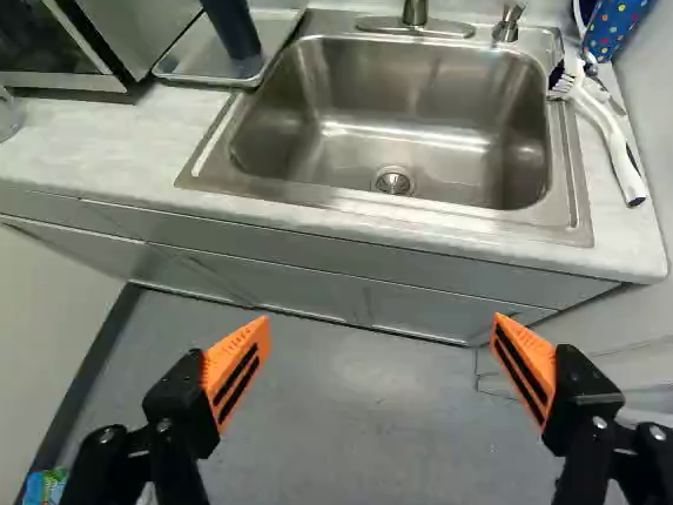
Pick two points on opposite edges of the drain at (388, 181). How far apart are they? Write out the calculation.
True size ≈ 9.5 cm
Endpoints: (375, 181), (412, 181)
Size in the image = 412 - 375 = 37 px
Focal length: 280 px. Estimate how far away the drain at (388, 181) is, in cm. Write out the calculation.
Distance from the camera = focal length × true size / size in the image = 280 × 9.5 / 37 = 71.9 cm
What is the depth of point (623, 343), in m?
0.41
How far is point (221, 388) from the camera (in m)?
0.13
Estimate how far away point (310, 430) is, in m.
1.05
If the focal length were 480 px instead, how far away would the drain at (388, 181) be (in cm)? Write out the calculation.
Distance from the camera = focal length × true size / size in the image = 480 × 9.5 / 37 = 123.2 cm
